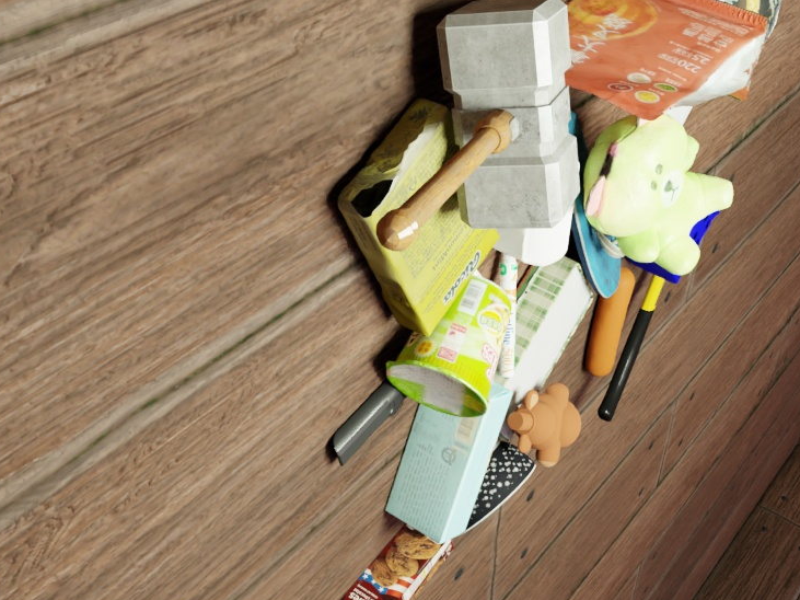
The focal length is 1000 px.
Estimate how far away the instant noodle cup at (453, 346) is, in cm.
91.9
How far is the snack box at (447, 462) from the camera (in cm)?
102.7
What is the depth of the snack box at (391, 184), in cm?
82.5
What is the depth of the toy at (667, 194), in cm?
99.7
